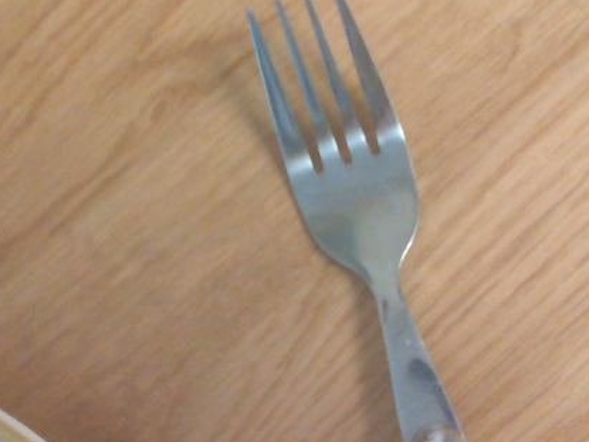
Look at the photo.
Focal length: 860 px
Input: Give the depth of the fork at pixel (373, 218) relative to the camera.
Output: Depth: 19.0 centimeters.
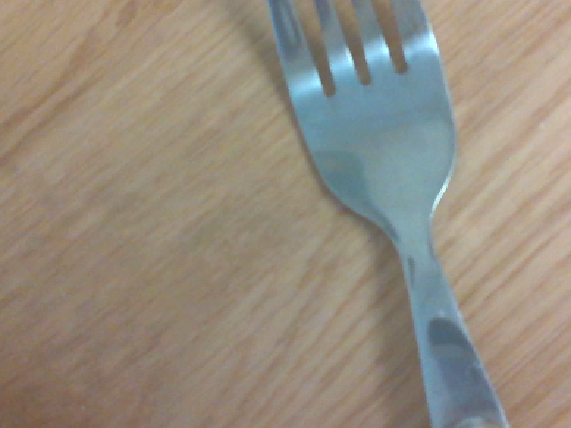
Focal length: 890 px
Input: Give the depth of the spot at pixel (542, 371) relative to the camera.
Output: Depth: 15.1 centimeters.
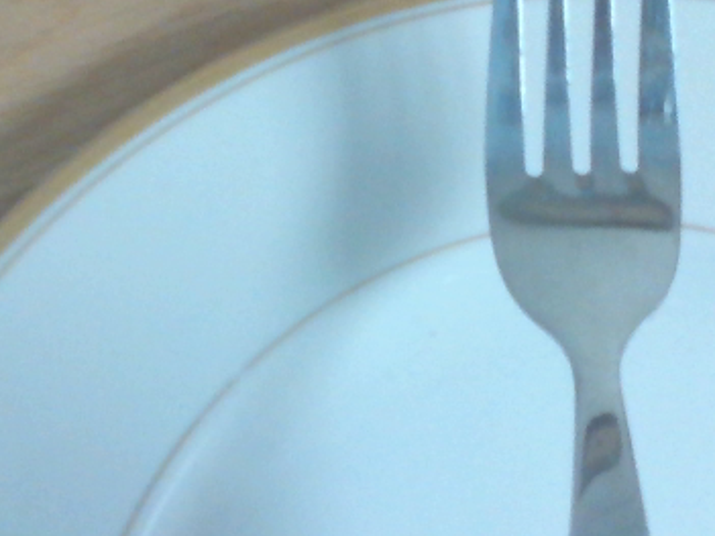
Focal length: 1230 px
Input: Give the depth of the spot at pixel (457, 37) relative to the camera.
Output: Depth: 20.0 centimeters.
